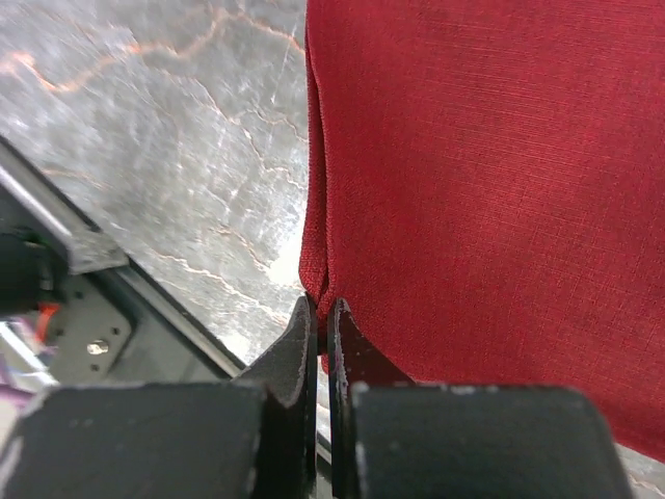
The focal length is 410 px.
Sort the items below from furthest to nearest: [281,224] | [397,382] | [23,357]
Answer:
[23,357], [281,224], [397,382]

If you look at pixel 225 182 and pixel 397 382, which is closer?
pixel 397 382

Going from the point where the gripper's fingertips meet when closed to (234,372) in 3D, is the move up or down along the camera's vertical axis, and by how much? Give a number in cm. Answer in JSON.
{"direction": "down", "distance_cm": 6.3}

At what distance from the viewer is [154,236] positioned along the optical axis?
0.919 feet

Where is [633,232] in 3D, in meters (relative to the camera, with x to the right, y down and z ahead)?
(0.135, -0.008, 0.179)

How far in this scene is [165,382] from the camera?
0.295 metres

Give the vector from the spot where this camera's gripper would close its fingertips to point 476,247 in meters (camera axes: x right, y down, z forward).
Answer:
(0.074, -0.022, 0.051)

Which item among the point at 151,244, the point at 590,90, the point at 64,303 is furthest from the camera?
the point at 64,303

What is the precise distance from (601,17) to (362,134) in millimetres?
114

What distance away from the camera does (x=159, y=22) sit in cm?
25.1

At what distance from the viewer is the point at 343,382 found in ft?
0.254

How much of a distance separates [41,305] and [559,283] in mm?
343

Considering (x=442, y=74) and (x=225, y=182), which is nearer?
(x=442, y=74)

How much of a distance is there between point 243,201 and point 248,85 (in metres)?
0.068

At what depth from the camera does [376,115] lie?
20.4 centimetres

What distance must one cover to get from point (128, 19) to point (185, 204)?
0.405 feet

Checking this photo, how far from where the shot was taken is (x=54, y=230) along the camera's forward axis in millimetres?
300

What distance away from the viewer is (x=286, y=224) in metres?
0.246

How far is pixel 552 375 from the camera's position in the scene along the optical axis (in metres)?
0.198

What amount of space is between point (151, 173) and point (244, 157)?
7.3 centimetres

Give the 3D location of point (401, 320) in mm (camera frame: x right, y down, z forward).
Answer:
(37, 36, 210)

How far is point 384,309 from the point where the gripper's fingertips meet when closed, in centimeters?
6.6

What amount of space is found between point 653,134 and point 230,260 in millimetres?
230

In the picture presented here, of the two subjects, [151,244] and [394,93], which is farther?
[151,244]

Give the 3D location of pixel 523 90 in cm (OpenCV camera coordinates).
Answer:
(8.9, -7.4, 18.6)

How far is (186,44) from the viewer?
0.248 metres

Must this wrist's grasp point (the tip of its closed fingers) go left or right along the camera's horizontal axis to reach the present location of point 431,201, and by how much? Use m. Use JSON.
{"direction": "right", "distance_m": 0.053}
